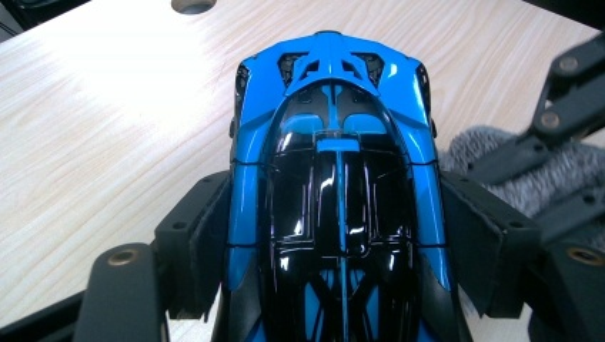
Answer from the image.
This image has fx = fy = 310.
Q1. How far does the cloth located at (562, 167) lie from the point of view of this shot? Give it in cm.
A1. 10.6 cm

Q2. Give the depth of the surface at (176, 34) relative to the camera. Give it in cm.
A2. 31.1 cm

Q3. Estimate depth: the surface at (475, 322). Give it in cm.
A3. 18.7 cm

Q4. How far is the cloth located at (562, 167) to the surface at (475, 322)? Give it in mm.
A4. 125 mm

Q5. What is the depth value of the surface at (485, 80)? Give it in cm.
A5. 29.0 cm

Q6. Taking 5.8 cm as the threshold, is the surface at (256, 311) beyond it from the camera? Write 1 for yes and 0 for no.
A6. 1

